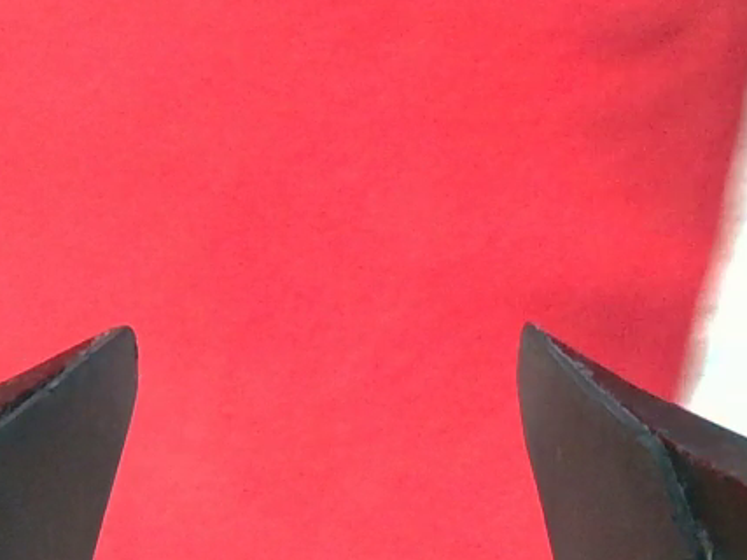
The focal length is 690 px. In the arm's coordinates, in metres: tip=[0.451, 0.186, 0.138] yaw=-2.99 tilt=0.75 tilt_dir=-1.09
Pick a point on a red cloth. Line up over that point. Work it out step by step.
Red cloth: pixel (321, 114)
Going straight down, the gripper lands at: (429, 255)
Error right in the image ≈ -0.043 m
Error up in the image ≈ 0.053 m
Image right, in the arm's axes = (cos(yaw), sin(yaw)) = (cos(-2.99), sin(-2.99)) = (-0.989, -0.151)
Image up, in the arm's axes = (-sin(yaw), cos(yaw)) = (0.151, -0.989)
Move = error right · image right + error up · image up = -0.043 · (-0.989, -0.151) + 0.053 · (0.151, -0.989) = (0.051, -0.046) m
Goal = tip + move = (0.451, 0.186) + (0.051, -0.046) = (0.502, 0.140) m
Length of the move = √(0.051² + (-0.046)²) = 0.069 m
Lined up to begin with (within 0.02 m)? 0.069 ≥ 0.02, so no
